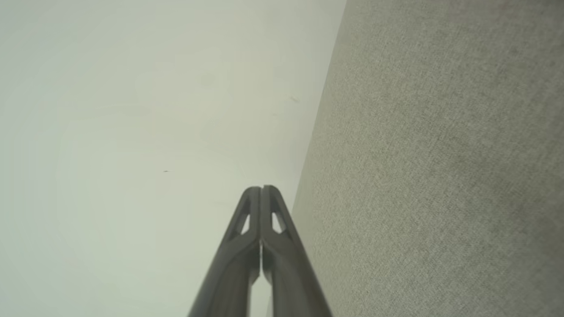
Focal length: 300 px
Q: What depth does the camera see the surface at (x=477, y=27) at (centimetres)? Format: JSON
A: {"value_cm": 18.1}
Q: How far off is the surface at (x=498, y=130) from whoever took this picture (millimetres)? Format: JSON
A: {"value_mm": 157}
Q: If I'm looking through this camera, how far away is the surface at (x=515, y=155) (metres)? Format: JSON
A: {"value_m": 0.145}
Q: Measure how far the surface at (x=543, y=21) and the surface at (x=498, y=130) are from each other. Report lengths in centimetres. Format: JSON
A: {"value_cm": 5.2}
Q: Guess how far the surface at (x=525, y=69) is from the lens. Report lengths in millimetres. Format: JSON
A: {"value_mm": 148}
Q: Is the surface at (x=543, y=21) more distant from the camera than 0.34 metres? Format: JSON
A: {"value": false}
